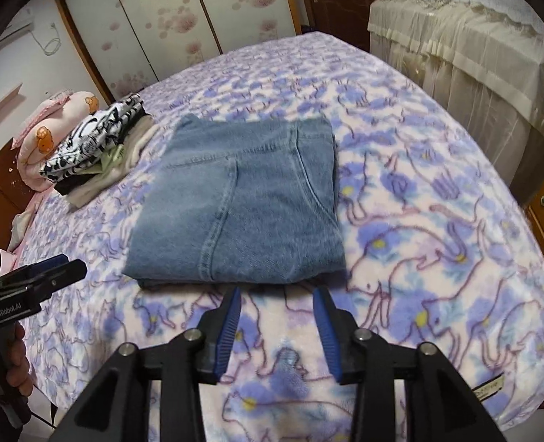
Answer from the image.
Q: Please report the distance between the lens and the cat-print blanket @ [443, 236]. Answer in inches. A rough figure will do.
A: 8 inches.
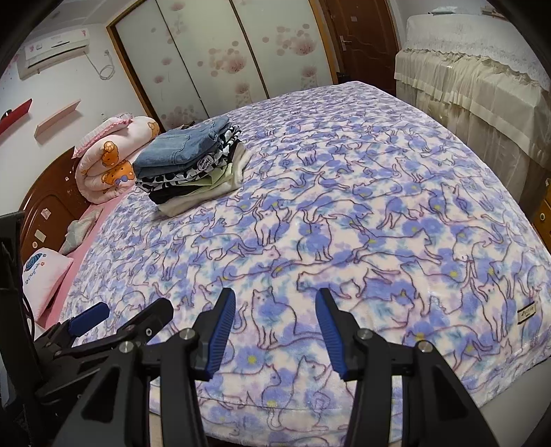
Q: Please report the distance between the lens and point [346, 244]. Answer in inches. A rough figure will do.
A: 14 inches.
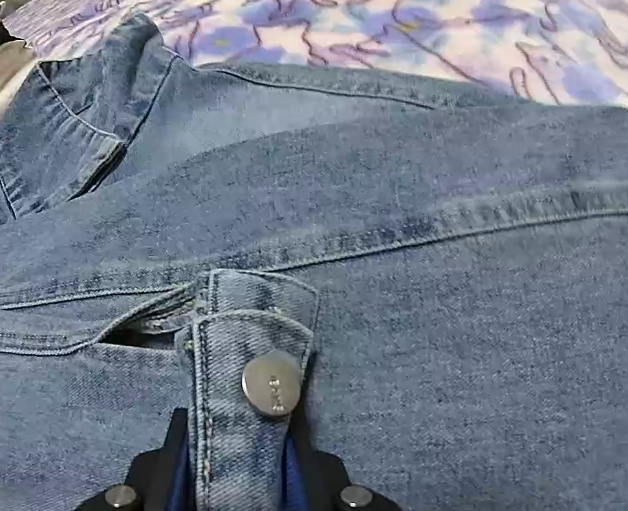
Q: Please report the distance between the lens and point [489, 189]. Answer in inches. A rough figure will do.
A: 6 inches.
